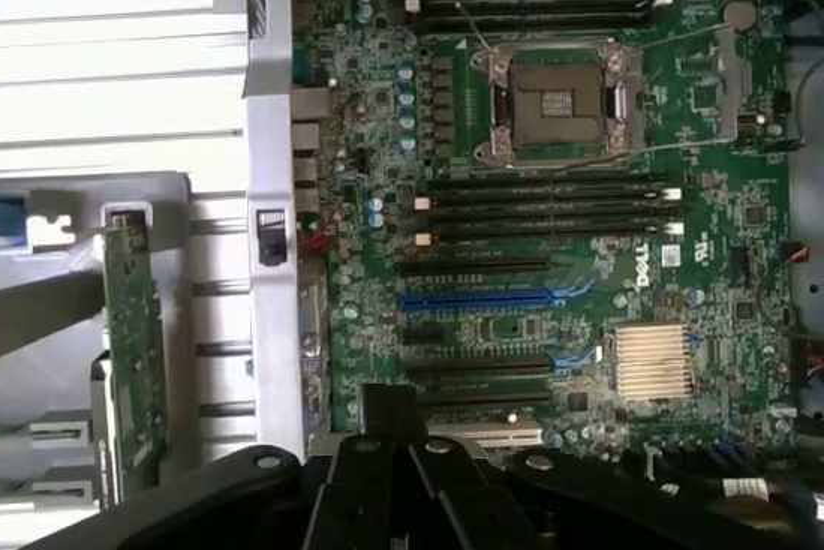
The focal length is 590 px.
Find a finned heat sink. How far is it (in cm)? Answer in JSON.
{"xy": [649, 357], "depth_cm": 35.0}
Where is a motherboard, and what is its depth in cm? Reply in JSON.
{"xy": [523, 306], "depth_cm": 36.0}
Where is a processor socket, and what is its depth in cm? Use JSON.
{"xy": [546, 104], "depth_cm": 35.6}
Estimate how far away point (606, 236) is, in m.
0.36
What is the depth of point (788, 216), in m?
0.36
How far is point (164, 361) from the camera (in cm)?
36.4
